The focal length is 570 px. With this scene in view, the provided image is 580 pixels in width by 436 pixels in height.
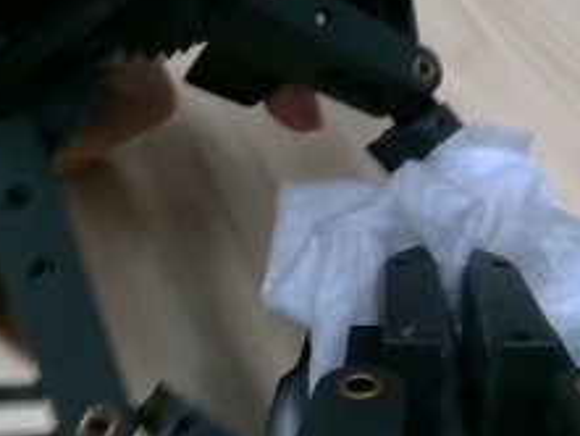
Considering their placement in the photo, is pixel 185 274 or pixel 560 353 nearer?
pixel 560 353

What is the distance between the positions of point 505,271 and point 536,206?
0.78 inches

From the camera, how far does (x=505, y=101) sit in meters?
0.195

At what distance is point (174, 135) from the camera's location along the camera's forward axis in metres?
0.201

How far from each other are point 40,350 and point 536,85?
0.593 ft

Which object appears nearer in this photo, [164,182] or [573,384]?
[573,384]

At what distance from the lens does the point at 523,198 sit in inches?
3.59

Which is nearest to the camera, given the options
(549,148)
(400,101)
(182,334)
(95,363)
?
(95,363)

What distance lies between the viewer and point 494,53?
211mm

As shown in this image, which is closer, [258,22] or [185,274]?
[258,22]

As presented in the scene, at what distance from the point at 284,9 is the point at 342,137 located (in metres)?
0.094

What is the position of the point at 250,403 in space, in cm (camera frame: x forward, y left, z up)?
(14.1, 0.9, -4.5)

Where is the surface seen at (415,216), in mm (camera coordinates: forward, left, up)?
(86, -19, 0)

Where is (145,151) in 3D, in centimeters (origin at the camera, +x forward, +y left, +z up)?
(19.8, 4.6, 2.1)

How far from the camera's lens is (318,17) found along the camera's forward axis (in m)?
0.105

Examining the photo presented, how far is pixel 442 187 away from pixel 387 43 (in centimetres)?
3.6

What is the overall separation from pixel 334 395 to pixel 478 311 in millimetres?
22

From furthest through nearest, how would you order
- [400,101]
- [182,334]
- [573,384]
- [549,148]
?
[549,148] → [182,334] → [400,101] → [573,384]

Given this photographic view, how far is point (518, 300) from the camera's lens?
0.226 feet

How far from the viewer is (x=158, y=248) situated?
17.3cm

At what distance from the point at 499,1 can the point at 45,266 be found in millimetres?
211

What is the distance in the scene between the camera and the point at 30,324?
0.279 ft

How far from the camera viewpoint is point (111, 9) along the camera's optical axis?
0.095 m
